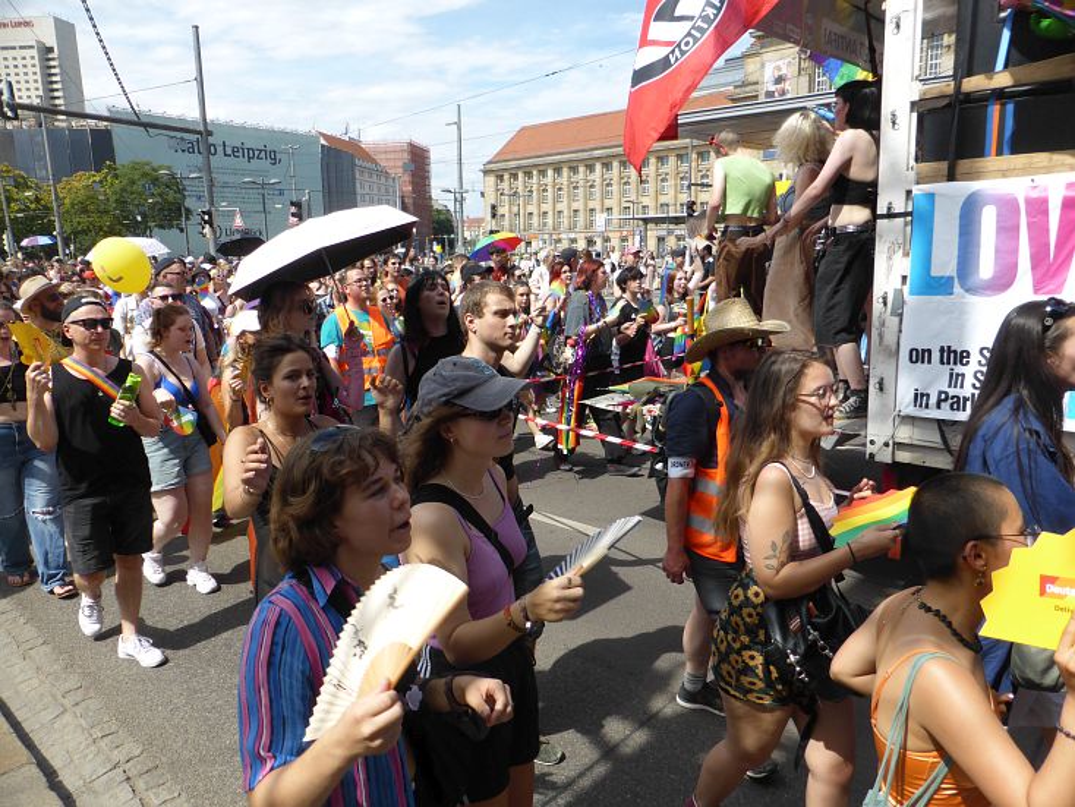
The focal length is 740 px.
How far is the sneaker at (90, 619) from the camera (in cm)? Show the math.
Edge pixels: (90, 597), (89, 637)
Physical span across the view ≈ 21.4 cm
Apparent span = √((90 − 89)² + (637 − 597)²) = 40 px
Depth = focal length × physical span ÷ apparent span = 740 × 21.4 ÷ 40 = 395.9 cm
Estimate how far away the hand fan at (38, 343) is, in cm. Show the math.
Edge pixels: (11, 323), (57, 361)
Physical span across the view ≈ 25.5 cm
Apparent span = √((57 − 11)² + (361 − 323)²) = 60 px
Depth = focal length × physical span ÷ apparent span = 740 × 25.5 ÷ 60 = 314.5 cm
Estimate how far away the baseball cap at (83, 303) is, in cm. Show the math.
Edge pixels: (61, 315), (103, 300)
Physical span across the view ≈ 21.5 cm
Apparent span = √((103 − 61)² + (315 − 300)²) = 45 px
Depth = focal length × physical span ÷ apparent span = 740 × 21.5 ÷ 45 = 353.6 cm
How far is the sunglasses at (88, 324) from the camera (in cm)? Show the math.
Edge pixels: (68, 323), (112, 321)
Physical span across the view ≈ 19.8 cm
Apparent span = √((112 − 68)² + (323 − 321)²) = 44 px
Depth = focal length × physical span ÷ apparent span = 740 × 19.8 ÷ 44 = 333.0 cm
